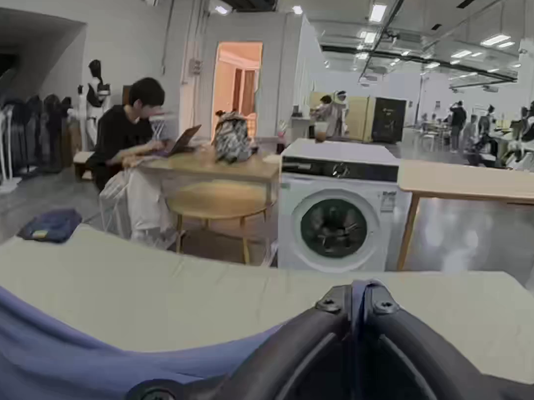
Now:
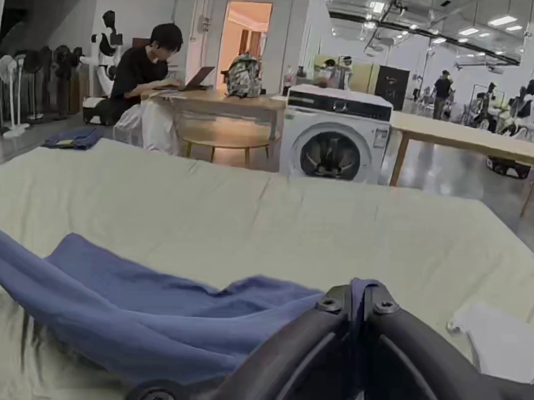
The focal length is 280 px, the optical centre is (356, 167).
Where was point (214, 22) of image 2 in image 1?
[205, 65]
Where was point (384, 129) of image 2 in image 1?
[392, 191]
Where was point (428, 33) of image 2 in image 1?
[421, 59]
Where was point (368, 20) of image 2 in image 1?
[360, 50]
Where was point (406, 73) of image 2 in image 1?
[403, 103]
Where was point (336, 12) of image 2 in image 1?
[327, 45]
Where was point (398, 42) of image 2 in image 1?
[392, 69]
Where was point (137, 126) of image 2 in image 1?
[122, 196]
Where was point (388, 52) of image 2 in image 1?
[382, 80]
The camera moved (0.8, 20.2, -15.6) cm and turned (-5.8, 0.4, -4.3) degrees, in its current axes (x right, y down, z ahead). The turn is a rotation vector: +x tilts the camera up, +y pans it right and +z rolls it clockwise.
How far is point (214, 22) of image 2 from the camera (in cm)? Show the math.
In image 1: (205, 65)
Lens distortion: too large to triangulate
Depth by eye: about 551.3 cm
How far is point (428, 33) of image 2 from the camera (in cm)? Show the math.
In image 1: (421, 59)
Lens distortion: too large to triangulate
Depth by eye: about 724.3 cm
